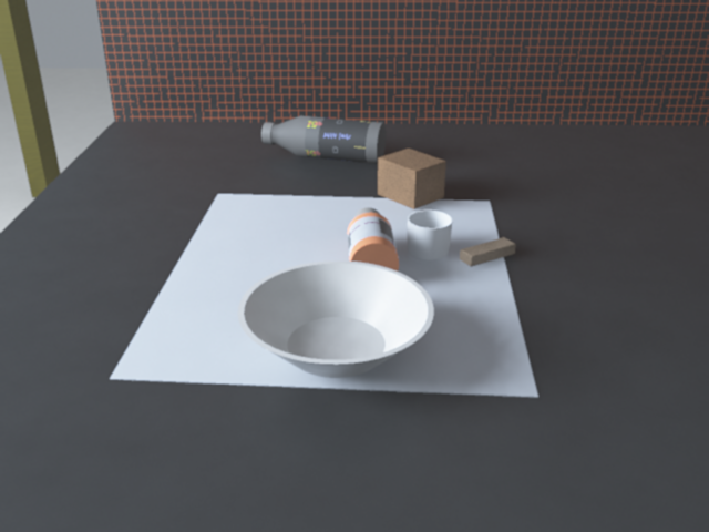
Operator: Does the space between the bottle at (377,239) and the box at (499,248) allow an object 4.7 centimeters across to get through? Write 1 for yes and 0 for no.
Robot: 1
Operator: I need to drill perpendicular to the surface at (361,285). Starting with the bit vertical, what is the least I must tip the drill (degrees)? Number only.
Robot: 47
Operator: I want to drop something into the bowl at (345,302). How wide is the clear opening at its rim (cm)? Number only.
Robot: 14.8
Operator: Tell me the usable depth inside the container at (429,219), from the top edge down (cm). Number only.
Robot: 3.1
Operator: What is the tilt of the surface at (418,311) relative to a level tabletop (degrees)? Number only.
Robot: 47
